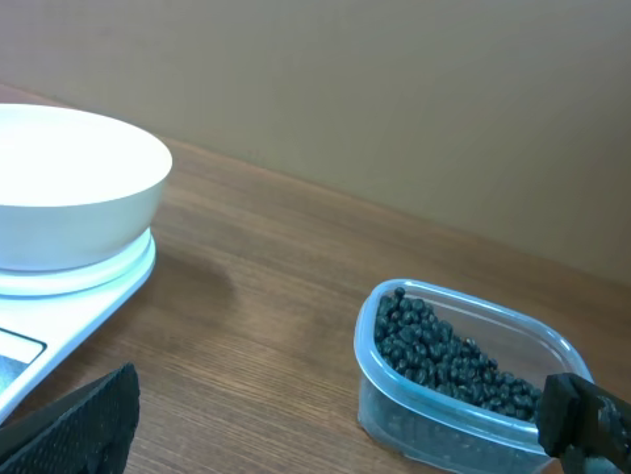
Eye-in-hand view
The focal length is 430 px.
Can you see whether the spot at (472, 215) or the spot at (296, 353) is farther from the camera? The spot at (472, 215) is deeper.
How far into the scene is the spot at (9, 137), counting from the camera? I'd estimate 35.5cm.
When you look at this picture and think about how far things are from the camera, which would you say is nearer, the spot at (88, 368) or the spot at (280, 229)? It looks like the spot at (88, 368) is nearer.
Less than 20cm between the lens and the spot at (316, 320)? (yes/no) No.
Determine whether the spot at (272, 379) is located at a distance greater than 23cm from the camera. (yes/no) Yes.
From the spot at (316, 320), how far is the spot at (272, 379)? Close to 7.8cm.
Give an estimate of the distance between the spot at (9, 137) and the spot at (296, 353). Approximately 28.5cm.
